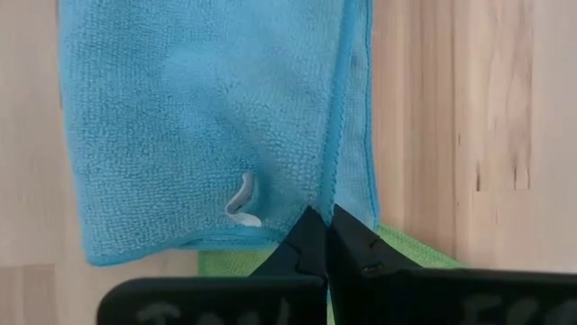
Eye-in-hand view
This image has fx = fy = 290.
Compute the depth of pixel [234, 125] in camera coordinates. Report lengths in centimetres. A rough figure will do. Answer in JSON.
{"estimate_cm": 13}

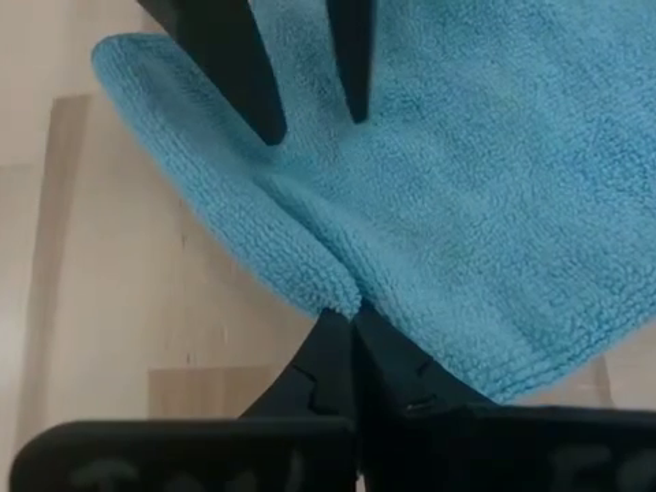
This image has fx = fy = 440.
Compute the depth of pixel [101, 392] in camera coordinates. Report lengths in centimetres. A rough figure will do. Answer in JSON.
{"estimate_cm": 13}

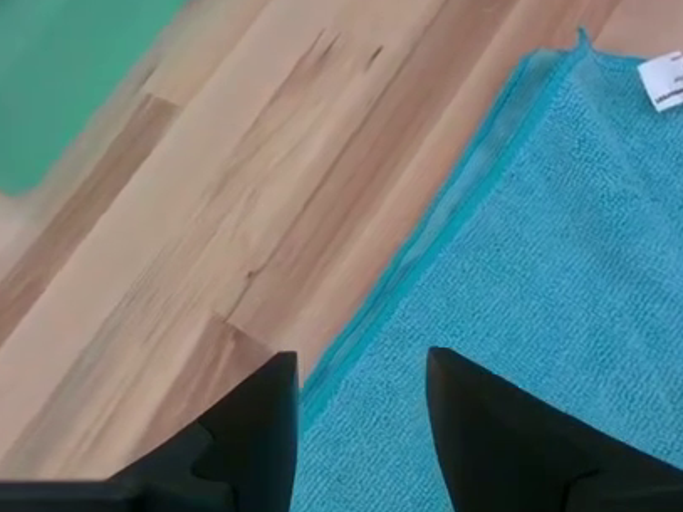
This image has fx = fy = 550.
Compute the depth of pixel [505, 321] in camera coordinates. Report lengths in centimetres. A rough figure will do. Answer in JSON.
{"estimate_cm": 22}

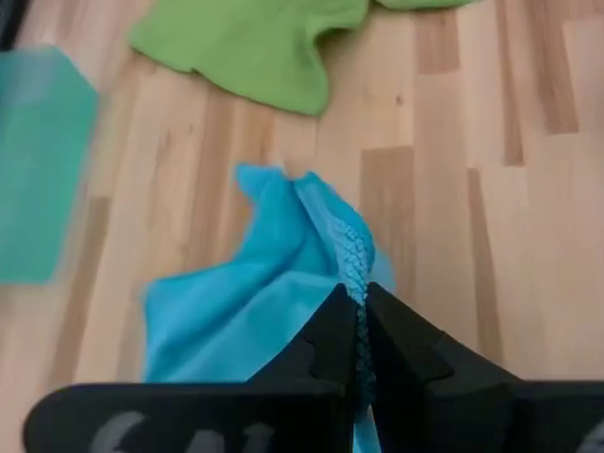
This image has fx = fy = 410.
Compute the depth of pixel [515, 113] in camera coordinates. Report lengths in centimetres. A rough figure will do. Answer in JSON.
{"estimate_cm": 34}

